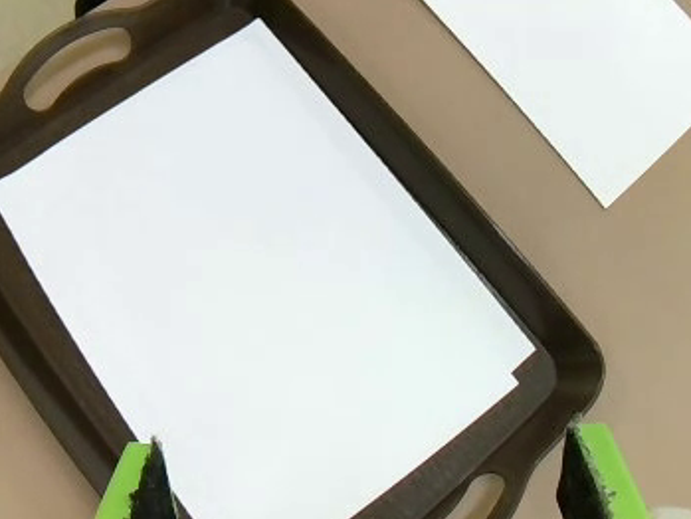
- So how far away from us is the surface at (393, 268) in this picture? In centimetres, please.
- 45.5 cm
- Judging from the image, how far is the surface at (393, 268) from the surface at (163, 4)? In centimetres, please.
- 23.9 cm
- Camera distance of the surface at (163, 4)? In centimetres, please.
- 45.9 cm
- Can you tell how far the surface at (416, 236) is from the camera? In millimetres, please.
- 463 mm
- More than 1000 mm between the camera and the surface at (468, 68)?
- no
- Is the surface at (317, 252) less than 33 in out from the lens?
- yes
